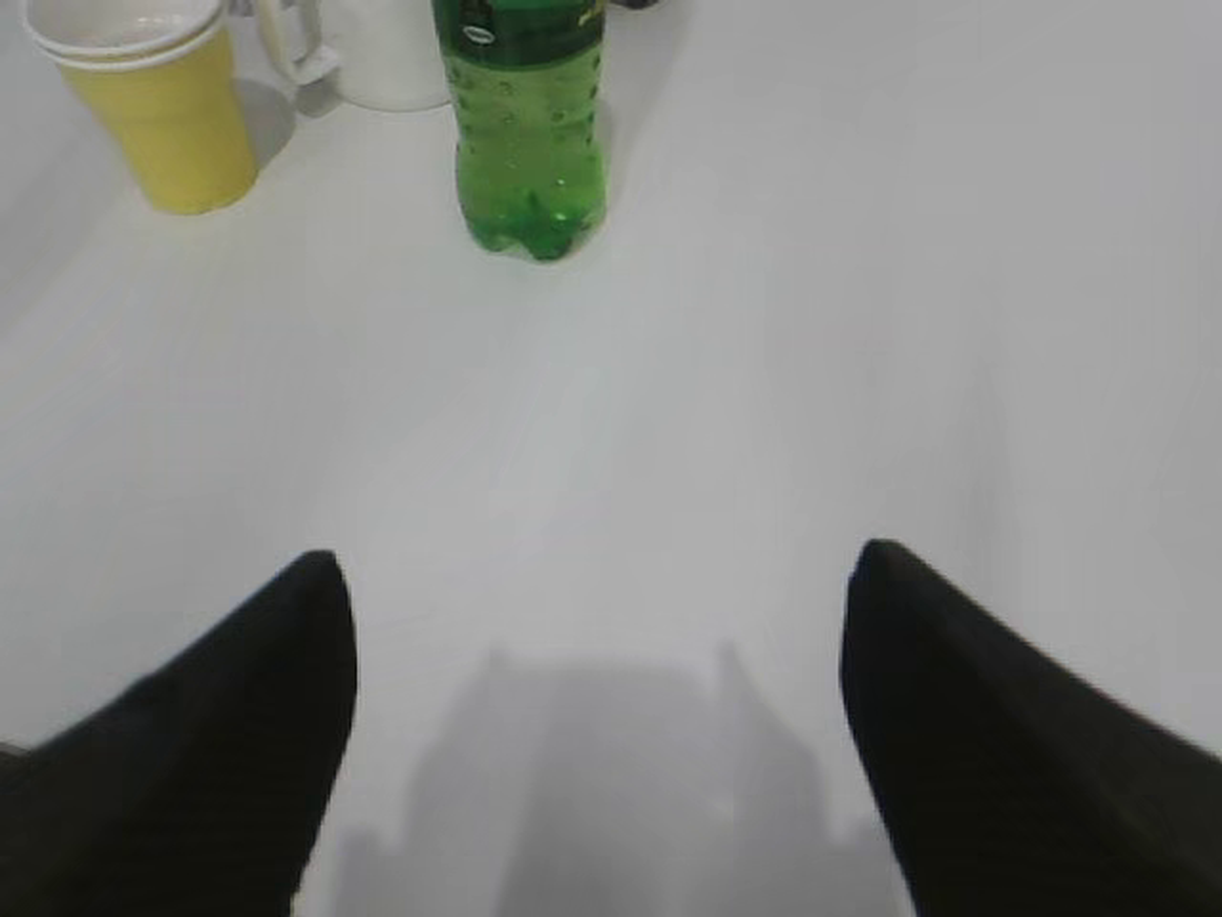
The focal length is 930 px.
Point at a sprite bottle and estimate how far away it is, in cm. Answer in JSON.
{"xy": [524, 58], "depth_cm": 31.0}
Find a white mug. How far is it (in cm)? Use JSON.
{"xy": [375, 48], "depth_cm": 40.5}
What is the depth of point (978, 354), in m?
0.357
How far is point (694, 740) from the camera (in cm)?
27.4
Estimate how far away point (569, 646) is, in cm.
29.0
